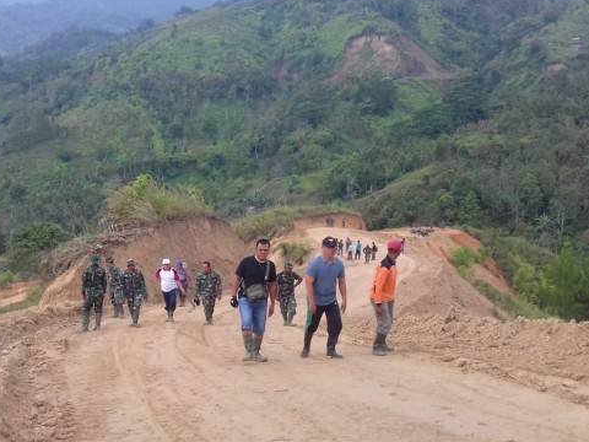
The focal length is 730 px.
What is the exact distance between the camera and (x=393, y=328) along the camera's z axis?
11885 mm

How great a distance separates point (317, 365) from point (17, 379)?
3402 millimetres

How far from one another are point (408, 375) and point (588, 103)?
263 feet

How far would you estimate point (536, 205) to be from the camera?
60895 mm

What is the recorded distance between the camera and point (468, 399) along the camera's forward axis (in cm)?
682

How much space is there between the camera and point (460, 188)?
62023 mm

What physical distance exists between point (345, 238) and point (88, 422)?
34.7 metres

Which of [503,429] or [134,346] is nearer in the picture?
[503,429]

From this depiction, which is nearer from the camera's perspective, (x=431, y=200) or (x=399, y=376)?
(x=399, y=376)

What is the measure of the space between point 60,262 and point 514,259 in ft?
111

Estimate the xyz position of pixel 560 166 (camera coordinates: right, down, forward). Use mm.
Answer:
(23031, -4743, 64716)

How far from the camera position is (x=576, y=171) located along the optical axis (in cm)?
6153

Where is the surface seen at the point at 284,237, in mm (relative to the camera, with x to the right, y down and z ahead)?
(-592, 929, 40965)

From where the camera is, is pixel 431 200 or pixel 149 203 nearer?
pixel 149 203

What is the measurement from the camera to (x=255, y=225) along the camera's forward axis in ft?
135

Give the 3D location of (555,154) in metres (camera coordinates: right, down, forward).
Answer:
(23.16, -5.95, 66.28)

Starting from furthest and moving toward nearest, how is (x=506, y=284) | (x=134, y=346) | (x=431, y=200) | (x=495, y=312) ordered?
1. (x=431, y=200)
2. (x=506, y=284)
3. (x=495, y=312)
4. (x=134, y=346)

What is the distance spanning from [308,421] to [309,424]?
7 centimetres

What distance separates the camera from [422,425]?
605cm

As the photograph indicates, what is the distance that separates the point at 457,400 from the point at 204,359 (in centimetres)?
374

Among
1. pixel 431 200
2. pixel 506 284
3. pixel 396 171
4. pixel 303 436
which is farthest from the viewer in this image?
pixel 396 171

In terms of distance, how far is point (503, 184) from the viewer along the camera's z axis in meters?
62.5
